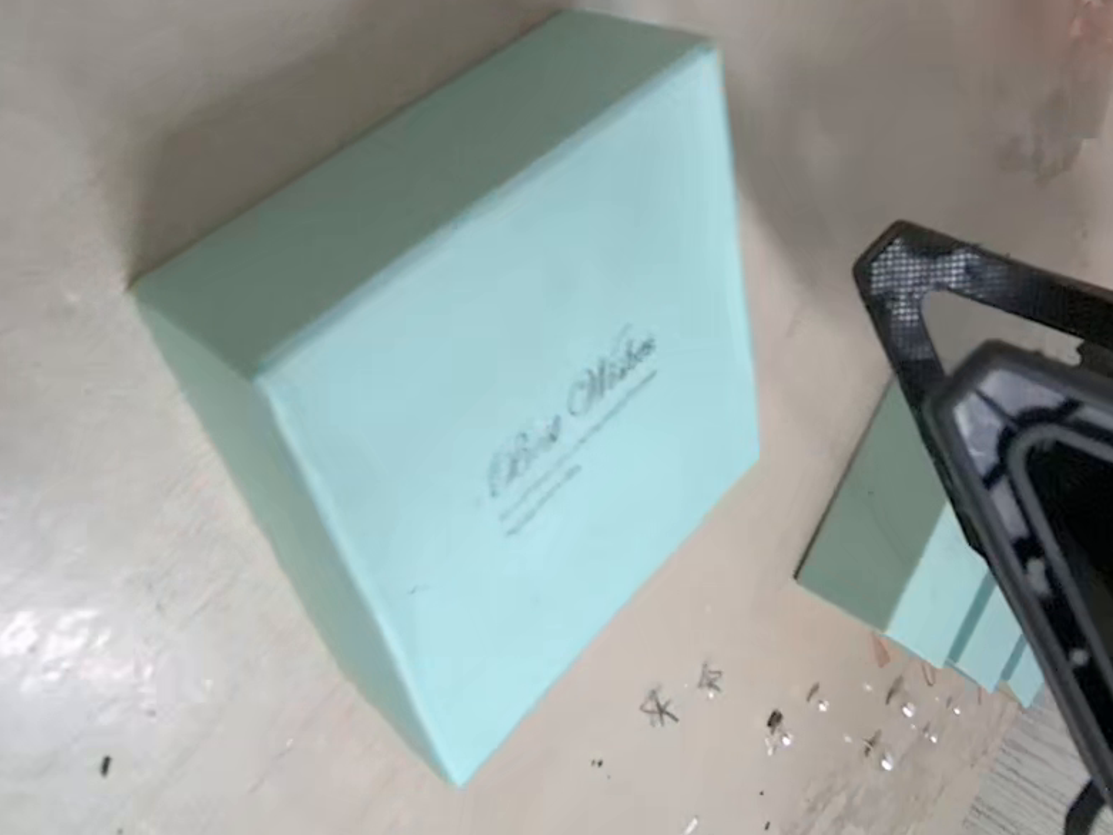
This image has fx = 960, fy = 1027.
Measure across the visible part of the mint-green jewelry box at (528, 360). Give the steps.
Actual size ≈ 8.7 cm
Edges: (382, 122), (656, 568)
Size in pixels = √((656 − 382)² + (568 − 122)²) = 523 px
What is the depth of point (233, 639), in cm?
15.6
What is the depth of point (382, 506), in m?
0.127
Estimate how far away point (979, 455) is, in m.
0.160
